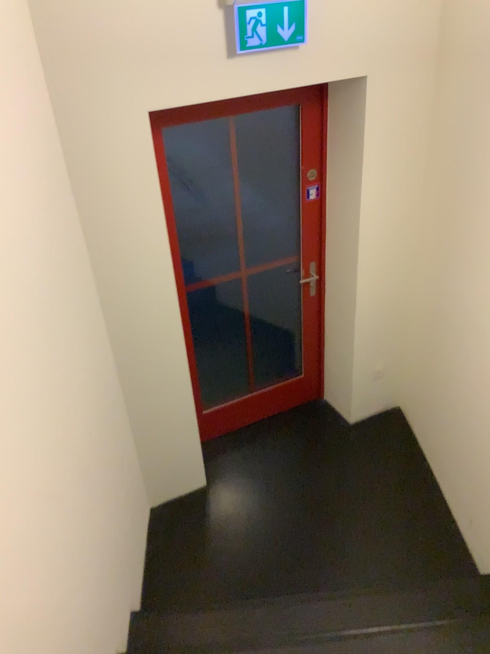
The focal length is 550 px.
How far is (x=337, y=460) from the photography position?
335cm

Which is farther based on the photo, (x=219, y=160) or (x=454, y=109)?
(x=219, y=160)

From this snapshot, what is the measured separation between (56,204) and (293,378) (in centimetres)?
223

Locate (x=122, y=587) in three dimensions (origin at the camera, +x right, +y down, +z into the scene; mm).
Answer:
(-522, 1151, 2359)

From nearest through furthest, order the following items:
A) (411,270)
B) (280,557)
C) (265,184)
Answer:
(280,557)
(411,270)
(265,184)

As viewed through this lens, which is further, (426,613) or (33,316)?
(426,613)

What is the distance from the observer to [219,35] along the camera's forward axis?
6.90ft

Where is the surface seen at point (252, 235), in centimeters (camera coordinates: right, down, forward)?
(6, -63, 406)

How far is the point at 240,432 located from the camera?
3596mm

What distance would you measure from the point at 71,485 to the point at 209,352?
2693 mm

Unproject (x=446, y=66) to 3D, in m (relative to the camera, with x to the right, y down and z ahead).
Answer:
(0.89, -1.12, 2.42)

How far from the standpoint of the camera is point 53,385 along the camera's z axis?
66.8 inches

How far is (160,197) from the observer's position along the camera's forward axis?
239cm

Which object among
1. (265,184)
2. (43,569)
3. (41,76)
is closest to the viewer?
(43,569)

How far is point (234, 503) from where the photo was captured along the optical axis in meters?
3.12

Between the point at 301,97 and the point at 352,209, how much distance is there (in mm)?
627

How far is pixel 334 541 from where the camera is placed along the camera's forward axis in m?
2.86

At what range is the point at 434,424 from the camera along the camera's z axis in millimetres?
3045

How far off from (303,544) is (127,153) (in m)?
2.10

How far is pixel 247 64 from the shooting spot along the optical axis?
2191 mm

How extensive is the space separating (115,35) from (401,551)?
2.64 meters

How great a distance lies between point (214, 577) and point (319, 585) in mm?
514
